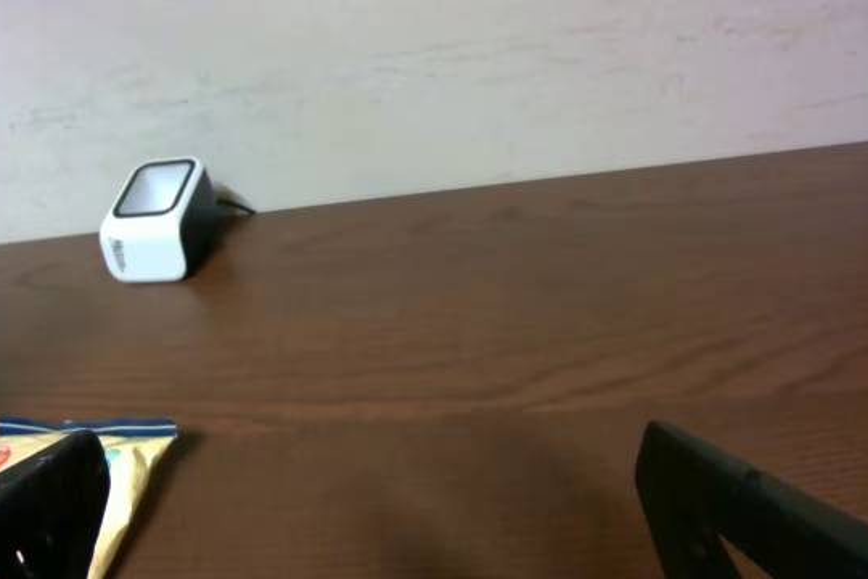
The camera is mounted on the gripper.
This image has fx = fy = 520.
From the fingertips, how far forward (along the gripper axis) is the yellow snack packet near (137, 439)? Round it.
0.17 m
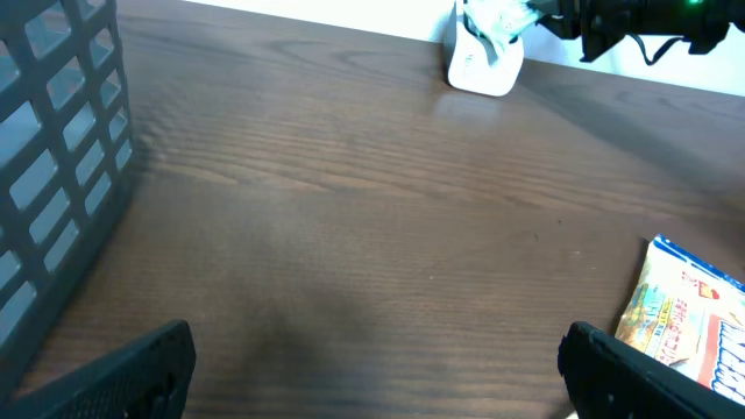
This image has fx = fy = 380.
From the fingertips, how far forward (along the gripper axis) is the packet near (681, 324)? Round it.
0.12 m
